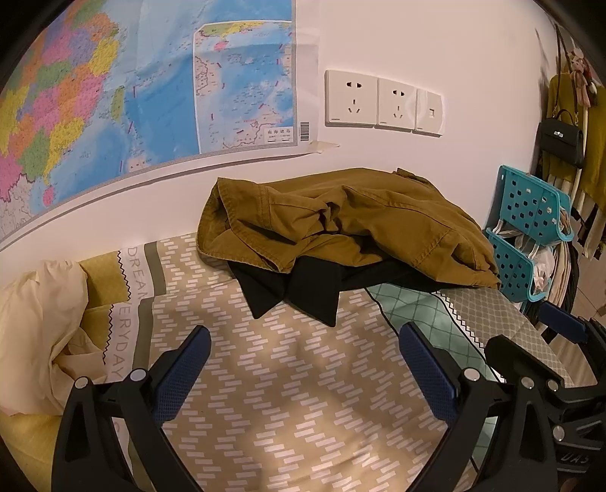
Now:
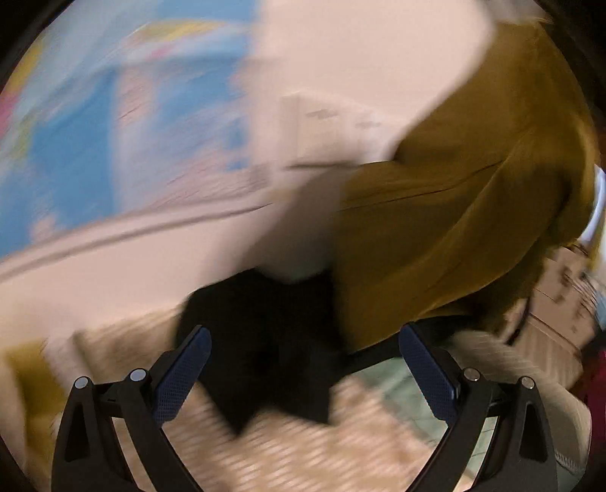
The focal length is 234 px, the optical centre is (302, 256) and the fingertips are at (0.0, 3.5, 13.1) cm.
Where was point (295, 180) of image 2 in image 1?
[335, 135]
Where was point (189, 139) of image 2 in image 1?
[249, 104]
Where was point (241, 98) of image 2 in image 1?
[288, 74]
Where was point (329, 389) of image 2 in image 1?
[339, 292]
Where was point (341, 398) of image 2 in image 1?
[347, 303]
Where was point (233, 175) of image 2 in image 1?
[284, 129]
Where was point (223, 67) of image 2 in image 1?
[273, 53]
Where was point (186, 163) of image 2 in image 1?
[247, 121]
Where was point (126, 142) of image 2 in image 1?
[200, 106]
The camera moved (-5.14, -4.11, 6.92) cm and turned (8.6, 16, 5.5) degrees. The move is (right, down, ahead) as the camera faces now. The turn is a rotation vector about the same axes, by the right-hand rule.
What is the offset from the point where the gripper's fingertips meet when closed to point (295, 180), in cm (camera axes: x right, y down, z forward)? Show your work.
Same point in image 1: (335, 135)
Lens distortion: too large to triangulate
Estimated depth ≈ 25.6 cm
Right of the camera ≈ -0.7 cm
Down from the camera ≈ -8.6 cm
Offset = (right, down, depth) − fingertips = (-0.7, -8.6, 25.6) − (0.0, 3.5, 13.1) = (-0.7, -12.1, 12.5) cm
Would closing now pinch that exact spot? no
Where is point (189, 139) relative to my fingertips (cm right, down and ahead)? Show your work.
Same point in image 1: (249, 104)
Lens distortion: too large to triangulate
Estimated depth ≈ 17.2 cm
Right of the camera ≈ -10.0 cm
Down from the camera ≈ -10.4 cm
Offset = (right, down, depth) − fingertips = (-10.0, -10.4, 17.2) − (0.0, 3.5, 13.1) = (-10.0, -13.9, 4.1) cm
Would closing now pinch that exact spot? no
